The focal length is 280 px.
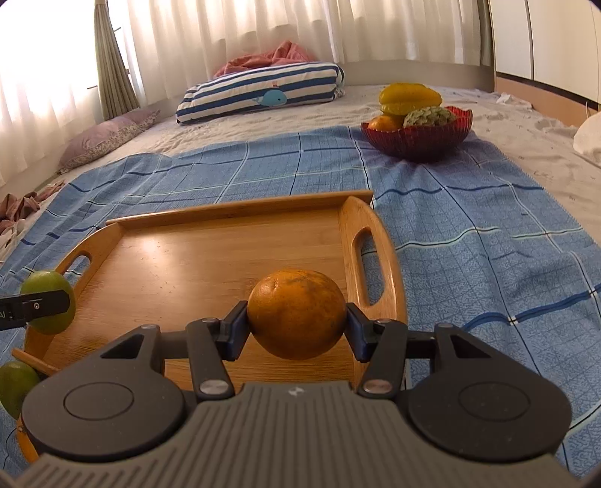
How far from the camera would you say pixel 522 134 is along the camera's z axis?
0.499m

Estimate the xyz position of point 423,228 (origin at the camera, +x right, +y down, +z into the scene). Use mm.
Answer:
(132, -11, 275)

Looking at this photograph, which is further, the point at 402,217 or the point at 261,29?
the point at 261,29

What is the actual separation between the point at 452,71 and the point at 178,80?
165.0 centimetres

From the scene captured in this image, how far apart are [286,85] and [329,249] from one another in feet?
2.962

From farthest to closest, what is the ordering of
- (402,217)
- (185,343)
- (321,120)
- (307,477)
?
(321,120) > (402,217) > (185,343) > (307,477)

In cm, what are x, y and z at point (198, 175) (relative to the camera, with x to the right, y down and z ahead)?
(-18.5, -11.8, 49.1)

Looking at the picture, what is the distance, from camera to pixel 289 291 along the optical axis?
0.119m

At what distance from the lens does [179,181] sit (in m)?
0.488

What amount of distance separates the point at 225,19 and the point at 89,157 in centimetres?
106.8

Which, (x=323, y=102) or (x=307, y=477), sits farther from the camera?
(x=323, y=102)

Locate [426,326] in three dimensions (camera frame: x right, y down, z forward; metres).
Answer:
(0.094, 0.064, 0.183)

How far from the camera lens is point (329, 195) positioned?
0.313 meters

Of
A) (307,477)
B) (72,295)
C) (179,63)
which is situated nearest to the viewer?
(307,477)

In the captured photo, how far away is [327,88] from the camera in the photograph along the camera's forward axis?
36.85 inches

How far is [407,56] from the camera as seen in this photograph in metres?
1.232

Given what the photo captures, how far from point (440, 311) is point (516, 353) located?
0.071 meters

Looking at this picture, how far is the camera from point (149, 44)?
1.259 m

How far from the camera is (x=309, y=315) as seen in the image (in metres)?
0.114

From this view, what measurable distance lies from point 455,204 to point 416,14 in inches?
59.11

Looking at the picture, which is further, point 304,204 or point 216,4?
point 216,4

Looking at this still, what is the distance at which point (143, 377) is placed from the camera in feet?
0.180

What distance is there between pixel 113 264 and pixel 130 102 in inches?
65.40
